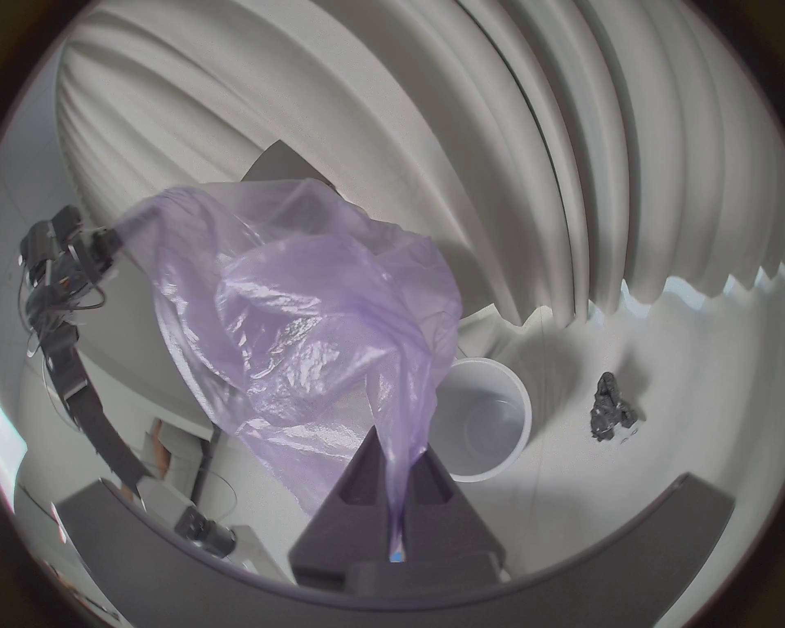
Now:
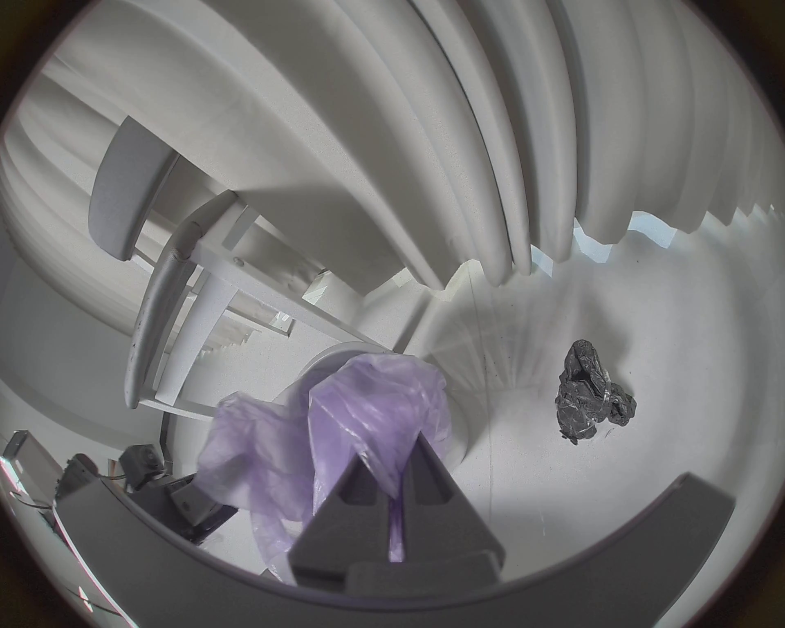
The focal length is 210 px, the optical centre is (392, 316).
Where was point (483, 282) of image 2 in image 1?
[551, 324]
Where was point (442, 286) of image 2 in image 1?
[521, 323]
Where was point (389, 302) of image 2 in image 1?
[476, 328]
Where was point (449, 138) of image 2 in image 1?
[551, 243]
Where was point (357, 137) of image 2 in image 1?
[495, 229]
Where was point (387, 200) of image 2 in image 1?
[502, 267]
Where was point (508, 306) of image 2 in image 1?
[567, 344]
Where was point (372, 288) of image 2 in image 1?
[462, 317]
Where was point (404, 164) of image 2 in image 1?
[516, 244]
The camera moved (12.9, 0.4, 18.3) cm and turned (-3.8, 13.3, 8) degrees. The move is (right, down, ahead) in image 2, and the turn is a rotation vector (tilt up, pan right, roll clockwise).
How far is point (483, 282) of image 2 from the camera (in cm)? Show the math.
Same point in image 1: (551, 324)
Lens distortion: too large to triangulate
Depth by eye ≈ 44.8 cm
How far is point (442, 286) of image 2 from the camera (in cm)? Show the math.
Same point in image 1: (521, 323)
Lens distortion: too large to triangulate
Depth by eye ≈ 45.2 cm
